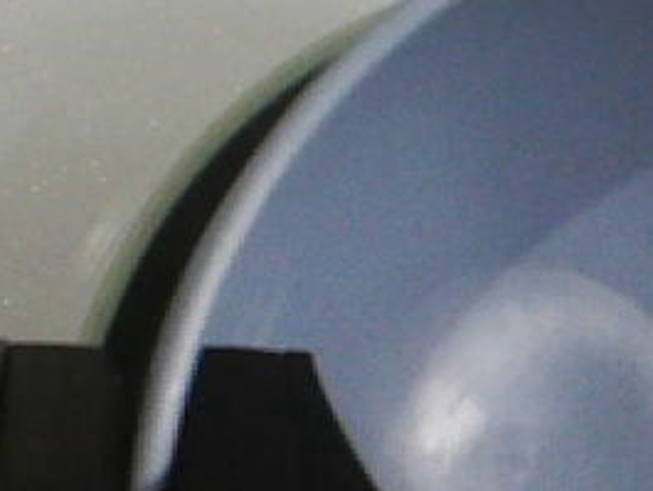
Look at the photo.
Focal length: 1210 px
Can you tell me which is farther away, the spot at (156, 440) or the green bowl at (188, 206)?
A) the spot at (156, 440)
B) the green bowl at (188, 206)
B) the green bowl at (188, 206)
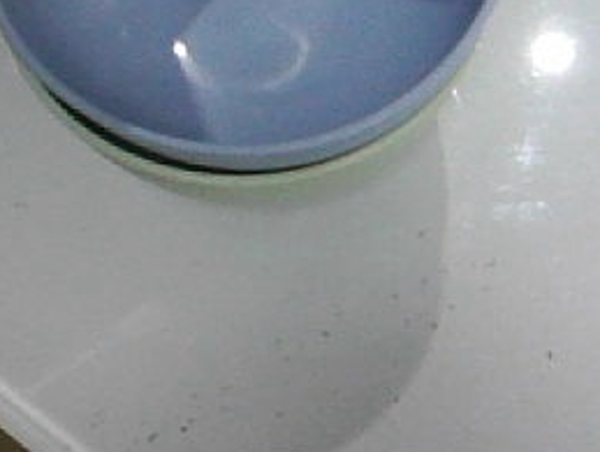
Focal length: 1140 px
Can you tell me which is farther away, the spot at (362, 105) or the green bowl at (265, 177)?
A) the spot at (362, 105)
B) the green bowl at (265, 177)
A) the spot at (362, 105)
